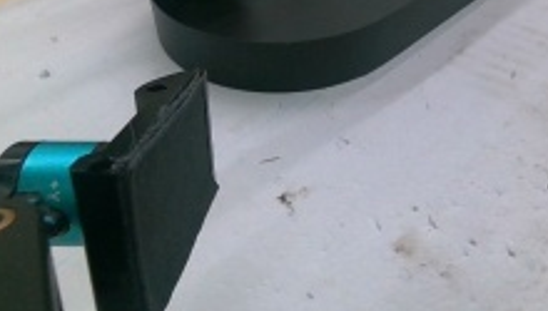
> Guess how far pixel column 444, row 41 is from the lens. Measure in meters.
0.288 meters
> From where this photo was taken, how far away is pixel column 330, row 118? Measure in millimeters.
252 millimeters
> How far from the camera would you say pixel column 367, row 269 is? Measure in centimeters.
19.5 centimeters
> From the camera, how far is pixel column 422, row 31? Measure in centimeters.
28.8 centimeters
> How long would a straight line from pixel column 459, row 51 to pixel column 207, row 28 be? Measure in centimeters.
14.2 centimeters
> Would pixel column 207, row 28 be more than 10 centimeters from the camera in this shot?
yes
